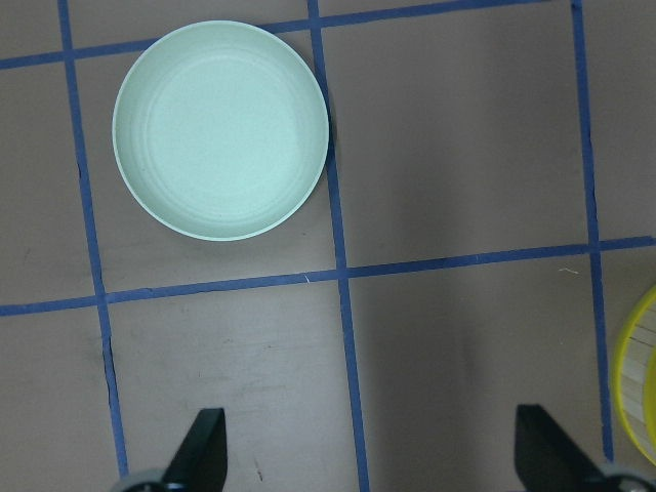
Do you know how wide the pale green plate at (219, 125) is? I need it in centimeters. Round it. Around 20 cm, I'd say.
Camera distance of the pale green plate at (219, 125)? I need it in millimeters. Approximately 454 mm.
